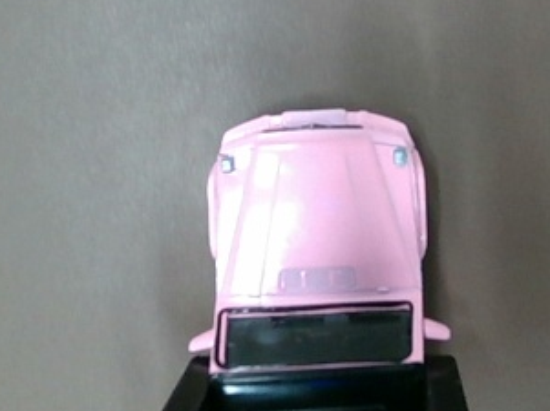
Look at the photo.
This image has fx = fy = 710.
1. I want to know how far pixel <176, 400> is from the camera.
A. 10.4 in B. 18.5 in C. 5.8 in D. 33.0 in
C.
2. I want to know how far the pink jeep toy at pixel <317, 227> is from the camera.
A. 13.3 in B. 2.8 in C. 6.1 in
C.
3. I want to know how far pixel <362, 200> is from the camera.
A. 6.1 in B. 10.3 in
A.
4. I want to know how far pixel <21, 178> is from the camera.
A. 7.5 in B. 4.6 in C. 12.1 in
A.
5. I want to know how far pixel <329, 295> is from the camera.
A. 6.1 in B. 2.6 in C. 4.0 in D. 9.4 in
A.
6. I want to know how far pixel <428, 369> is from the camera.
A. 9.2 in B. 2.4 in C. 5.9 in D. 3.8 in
C.
